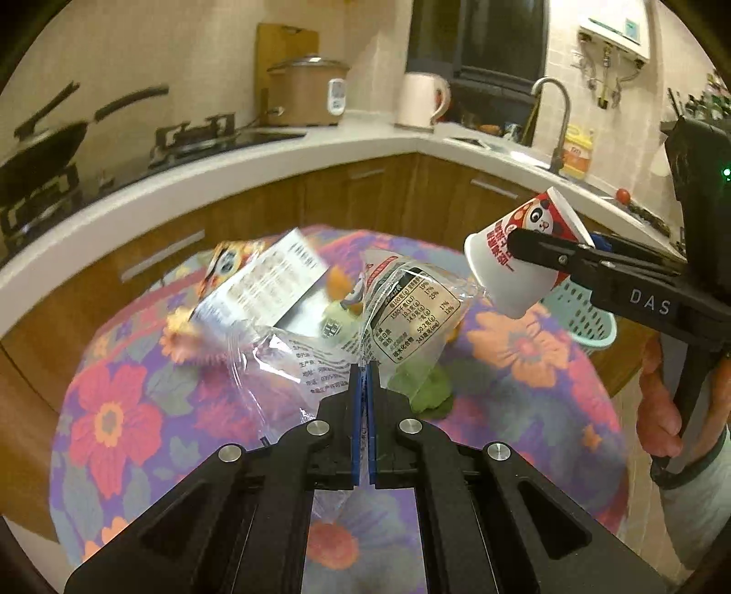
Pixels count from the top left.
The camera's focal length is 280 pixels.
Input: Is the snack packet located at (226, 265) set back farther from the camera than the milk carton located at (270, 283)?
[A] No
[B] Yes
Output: B
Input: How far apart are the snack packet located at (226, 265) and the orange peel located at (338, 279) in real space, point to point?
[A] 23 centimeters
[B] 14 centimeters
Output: B
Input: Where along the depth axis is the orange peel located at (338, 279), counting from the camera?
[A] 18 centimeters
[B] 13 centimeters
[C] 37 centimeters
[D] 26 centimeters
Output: D
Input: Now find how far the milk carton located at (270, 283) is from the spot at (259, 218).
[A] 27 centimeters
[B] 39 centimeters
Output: A
